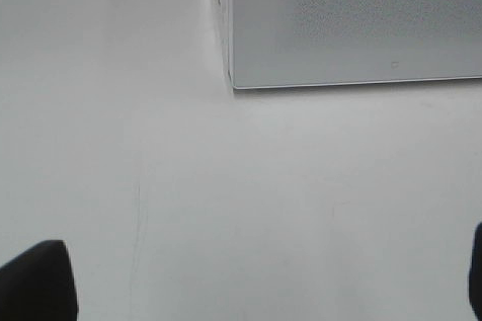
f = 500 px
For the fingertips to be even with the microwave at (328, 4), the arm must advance 38.0 centimetres.
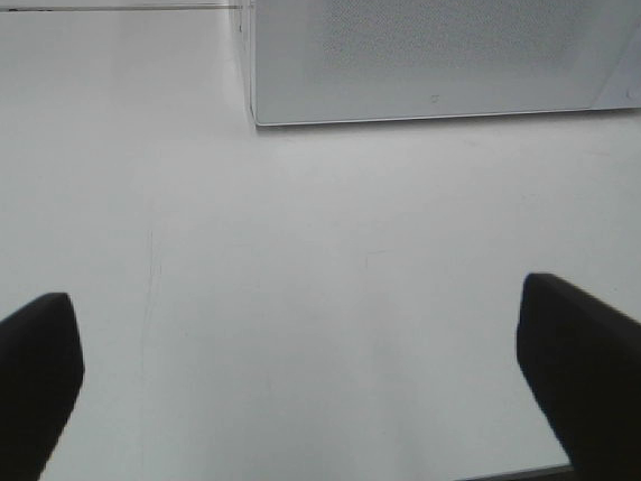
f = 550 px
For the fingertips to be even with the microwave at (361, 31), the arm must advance 37.9 centimetres.
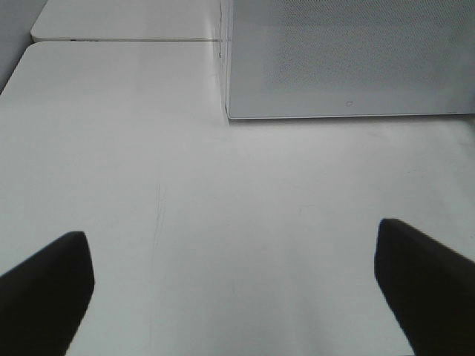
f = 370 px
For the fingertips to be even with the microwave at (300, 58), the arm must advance 37.2 centimetres.
